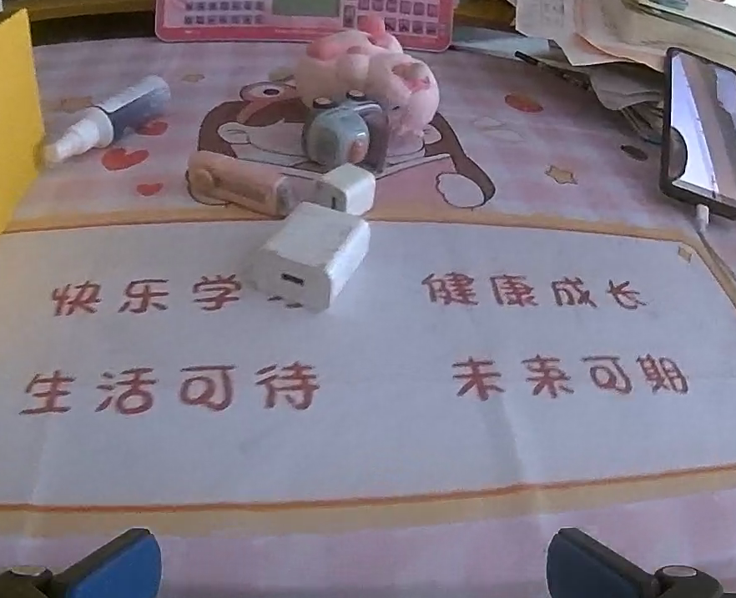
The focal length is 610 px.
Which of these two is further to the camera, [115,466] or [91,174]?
[91,174]

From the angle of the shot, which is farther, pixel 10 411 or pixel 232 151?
pixel 232 151

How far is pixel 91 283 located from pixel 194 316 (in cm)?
6.6

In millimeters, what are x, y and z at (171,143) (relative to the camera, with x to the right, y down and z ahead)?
(-141, -116, 434)

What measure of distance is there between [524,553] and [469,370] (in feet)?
0.316

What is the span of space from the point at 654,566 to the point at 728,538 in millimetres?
48

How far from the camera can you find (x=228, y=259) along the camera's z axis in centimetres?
33.8

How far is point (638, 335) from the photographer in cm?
33.3

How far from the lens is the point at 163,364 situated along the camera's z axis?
276 millimetres

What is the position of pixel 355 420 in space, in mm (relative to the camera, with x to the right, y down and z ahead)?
(-5, 52, 265)

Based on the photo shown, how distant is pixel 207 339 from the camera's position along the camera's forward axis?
29.1 cm

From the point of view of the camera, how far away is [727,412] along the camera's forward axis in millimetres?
297

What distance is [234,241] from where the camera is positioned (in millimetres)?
350

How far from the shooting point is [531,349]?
313 millimetres

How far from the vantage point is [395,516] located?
0.232 meters

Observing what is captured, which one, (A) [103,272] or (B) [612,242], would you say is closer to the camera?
(A) [103,272]

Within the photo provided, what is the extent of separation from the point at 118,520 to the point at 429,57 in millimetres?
567
